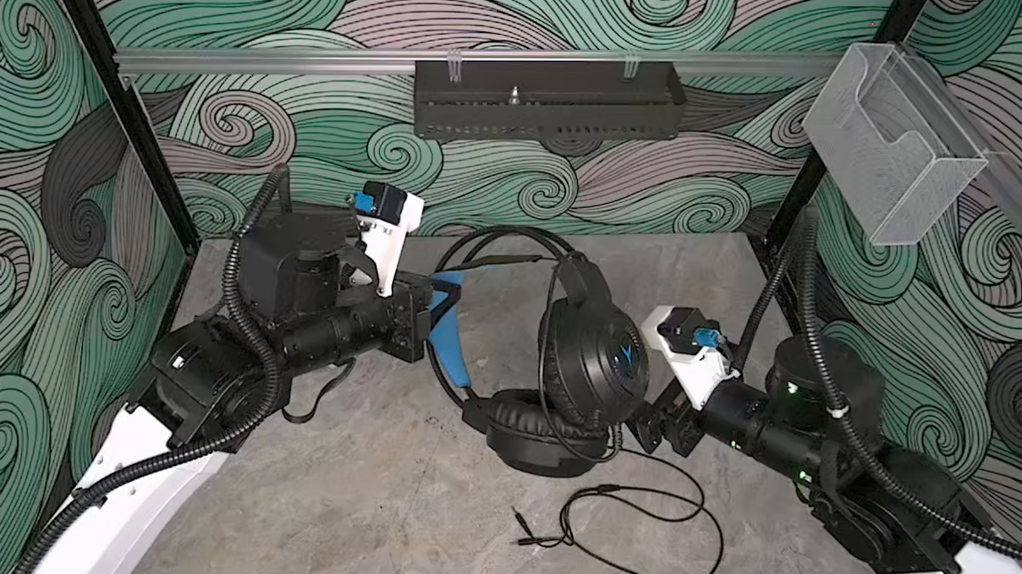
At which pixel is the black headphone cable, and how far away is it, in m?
(564, 541), 0.854 m
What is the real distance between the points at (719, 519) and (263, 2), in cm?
101.6
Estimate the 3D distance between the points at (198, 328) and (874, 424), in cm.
49.8
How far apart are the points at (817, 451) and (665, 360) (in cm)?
13.1
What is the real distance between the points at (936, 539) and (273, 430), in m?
0.824
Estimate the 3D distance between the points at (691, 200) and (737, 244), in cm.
13.7
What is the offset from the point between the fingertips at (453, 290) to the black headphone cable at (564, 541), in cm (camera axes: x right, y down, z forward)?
15.3, 34.9, 24.8
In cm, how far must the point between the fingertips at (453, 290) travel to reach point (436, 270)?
3.6
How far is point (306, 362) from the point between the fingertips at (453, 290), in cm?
18.4
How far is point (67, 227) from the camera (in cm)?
90.0
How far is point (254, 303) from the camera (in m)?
0.426
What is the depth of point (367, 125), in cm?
110.7
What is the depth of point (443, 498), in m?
0.902
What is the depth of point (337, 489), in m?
0.916
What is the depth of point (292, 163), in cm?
115.6
